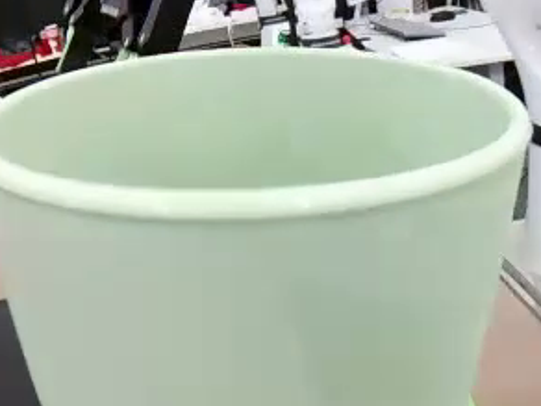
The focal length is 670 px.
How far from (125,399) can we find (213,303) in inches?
0.79

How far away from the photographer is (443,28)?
86.64 inches

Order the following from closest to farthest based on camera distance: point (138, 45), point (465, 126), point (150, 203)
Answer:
point (150, 203), point (465, 126), point (138, 45)

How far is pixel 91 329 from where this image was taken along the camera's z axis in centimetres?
7.3

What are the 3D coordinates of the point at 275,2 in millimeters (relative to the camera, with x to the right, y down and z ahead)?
(19, -746, 2427)

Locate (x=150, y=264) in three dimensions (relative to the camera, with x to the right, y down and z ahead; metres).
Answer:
(-0.012, 0.006, 0.066)

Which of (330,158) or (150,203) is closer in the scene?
(150,203)

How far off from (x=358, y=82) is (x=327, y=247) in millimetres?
67

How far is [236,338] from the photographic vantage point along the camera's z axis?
0.228 ft

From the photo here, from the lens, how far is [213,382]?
7.2 centimetres

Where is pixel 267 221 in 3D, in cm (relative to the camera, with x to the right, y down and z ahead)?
(0.0, 0.2, 6.3)

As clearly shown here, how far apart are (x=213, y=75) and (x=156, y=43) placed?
334mm

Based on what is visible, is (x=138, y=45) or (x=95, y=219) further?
(x=138, y=45)

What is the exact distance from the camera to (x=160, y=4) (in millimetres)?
440

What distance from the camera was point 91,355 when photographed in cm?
7.6

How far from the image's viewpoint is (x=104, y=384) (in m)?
0.077

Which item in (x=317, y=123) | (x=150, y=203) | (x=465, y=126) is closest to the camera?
(x=150, y=203)

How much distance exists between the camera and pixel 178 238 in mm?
64

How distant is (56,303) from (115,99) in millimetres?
56

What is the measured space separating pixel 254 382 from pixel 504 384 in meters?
0.394

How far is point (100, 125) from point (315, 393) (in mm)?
69

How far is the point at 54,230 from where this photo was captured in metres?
0.069

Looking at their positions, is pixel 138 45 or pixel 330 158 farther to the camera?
pixel 138 45
